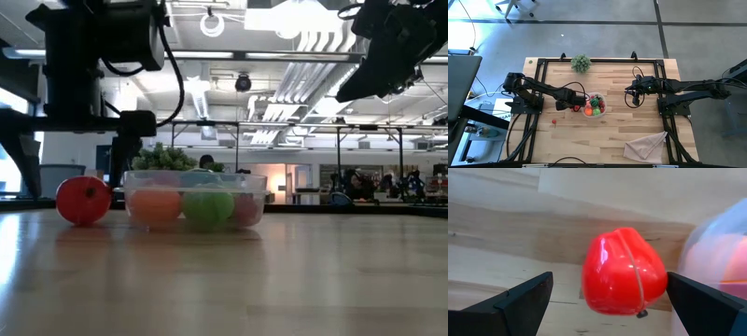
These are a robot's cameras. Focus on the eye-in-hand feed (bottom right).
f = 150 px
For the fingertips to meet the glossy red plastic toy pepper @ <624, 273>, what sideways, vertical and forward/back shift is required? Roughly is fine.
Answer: 0 cm to the right, 1 cm up, 2 cm back
